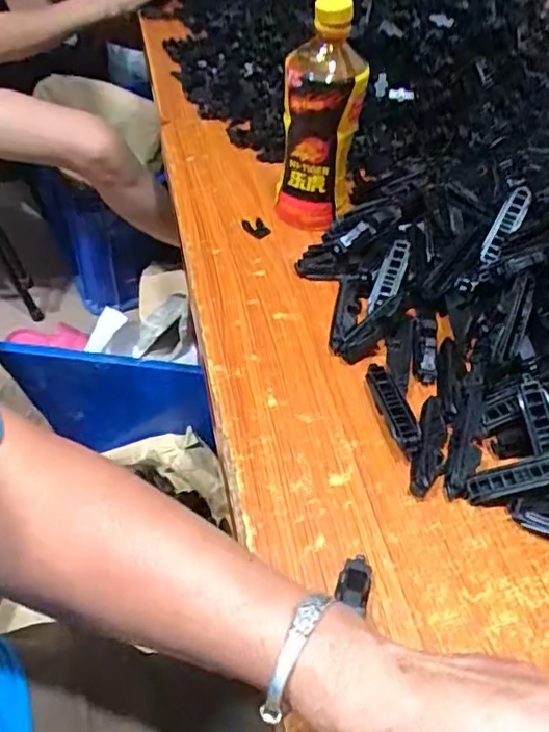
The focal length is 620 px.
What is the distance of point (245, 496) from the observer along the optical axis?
16.10 inches

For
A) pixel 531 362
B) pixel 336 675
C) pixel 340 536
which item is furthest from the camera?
pixel 531 362

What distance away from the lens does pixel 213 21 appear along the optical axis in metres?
0.864

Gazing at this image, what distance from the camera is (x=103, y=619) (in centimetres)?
28.3

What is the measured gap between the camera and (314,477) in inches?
16.57

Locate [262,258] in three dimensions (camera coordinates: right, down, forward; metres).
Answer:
(-0.011, -0.101, 0.573)

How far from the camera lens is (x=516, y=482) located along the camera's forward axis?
0.406 metres

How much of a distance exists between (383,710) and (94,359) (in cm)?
72.1

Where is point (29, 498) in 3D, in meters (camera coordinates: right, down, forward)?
(-0.113, 0.061, 0.290)

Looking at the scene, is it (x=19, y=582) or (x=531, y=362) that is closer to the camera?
(x=19, y=582)

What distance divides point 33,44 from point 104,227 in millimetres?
378

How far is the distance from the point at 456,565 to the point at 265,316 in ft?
0.805

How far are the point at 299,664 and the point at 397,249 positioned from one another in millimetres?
364

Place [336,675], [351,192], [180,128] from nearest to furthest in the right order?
[336,675]
[351,192]
[180,128]

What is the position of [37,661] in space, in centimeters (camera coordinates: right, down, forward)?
(-16.1, 20.1, 43.3)

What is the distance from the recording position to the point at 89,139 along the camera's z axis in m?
1.009

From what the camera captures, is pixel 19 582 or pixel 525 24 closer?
pixel 19 582

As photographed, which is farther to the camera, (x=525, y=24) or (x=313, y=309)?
(x=525, y=24)

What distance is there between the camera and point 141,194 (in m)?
1.009

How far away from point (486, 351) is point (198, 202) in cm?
33.2

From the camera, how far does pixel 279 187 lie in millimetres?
604

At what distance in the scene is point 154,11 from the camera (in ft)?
3.384

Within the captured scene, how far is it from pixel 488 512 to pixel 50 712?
30.8 cm
